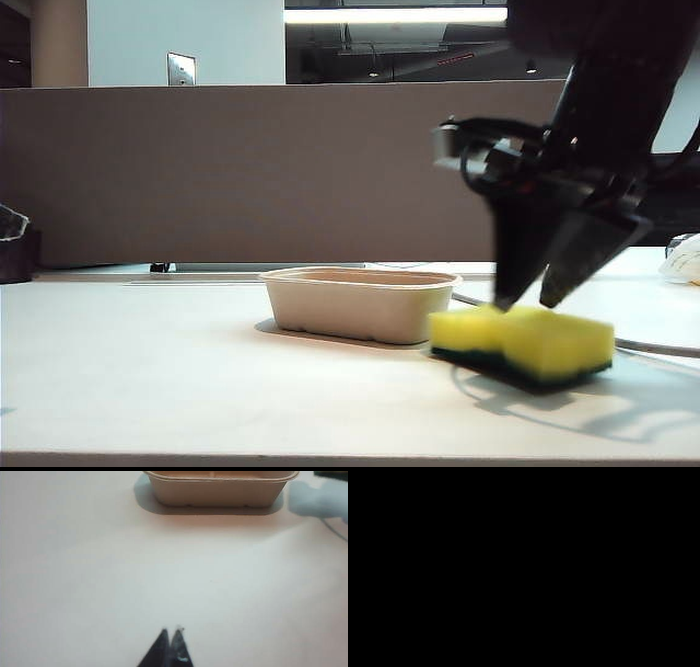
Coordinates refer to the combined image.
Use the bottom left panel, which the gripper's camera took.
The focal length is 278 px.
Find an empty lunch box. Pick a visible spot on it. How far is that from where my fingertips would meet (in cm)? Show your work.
Where the fingertips would meet: at (172, 641), depth ≈ 9.5 cm
Empty lunch box: at (218, 471), depth ≈ 38.4 cm
Forward = object depth − fingertip depth = 38.4 − 9.5 = 28.9 cm
Right of the fingertips ≈ 3.5 cm
Down from the fingertips ≈ -11.9 cm
Distance = √(forward² + right² + down²) = √(28.9² + 3.5² + (-11.9)²) = 31.4 cm
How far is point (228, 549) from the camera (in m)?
0.28
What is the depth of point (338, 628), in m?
0.22
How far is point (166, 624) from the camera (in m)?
0.21
